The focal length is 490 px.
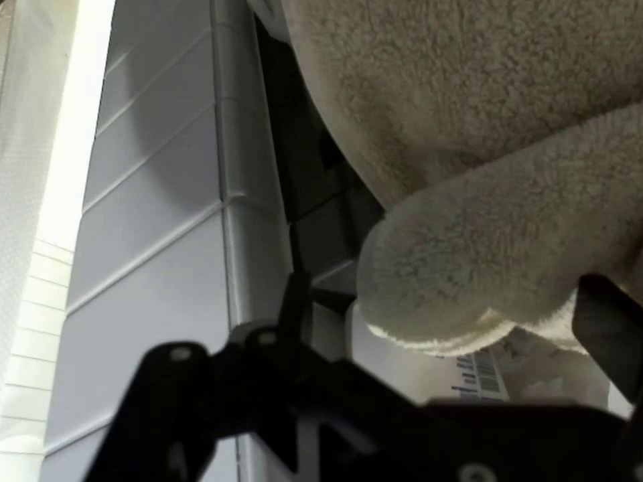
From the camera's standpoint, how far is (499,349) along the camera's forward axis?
0.27 meters

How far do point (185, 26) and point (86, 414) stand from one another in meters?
0.26

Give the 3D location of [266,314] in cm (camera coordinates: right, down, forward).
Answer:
(-2.2, 3.0, 20.0)

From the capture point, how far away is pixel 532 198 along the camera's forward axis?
0.12 metres

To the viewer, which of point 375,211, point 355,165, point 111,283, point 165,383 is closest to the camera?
point 165,383

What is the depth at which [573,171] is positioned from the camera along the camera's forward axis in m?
0.12

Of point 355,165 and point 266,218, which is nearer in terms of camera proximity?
point 355,165

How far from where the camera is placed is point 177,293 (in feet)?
0.73

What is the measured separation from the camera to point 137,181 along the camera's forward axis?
0.29m

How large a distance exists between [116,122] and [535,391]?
1.062 ft

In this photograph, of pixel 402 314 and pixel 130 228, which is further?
pixel 130 228

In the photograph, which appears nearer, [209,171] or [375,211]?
[375,211]

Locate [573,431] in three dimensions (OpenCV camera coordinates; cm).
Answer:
(4.5, 3.4, 8.6)

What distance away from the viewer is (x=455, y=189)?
138mm

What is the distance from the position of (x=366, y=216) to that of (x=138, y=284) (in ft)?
0.39

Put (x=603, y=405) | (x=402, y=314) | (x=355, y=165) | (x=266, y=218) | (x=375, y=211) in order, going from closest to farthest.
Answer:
(x=402, y=314)
(x=355, y=165)
(x=375, y=211)
(x=266, y=218)
(x=603, y=405)

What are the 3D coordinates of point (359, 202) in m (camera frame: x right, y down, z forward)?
(0.017, -0.017, 0.214)

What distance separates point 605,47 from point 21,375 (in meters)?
0.56

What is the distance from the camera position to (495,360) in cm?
25.4

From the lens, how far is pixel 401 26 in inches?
5.39

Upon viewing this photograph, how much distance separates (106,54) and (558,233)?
42.3 centimetres

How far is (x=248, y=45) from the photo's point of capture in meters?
0.32
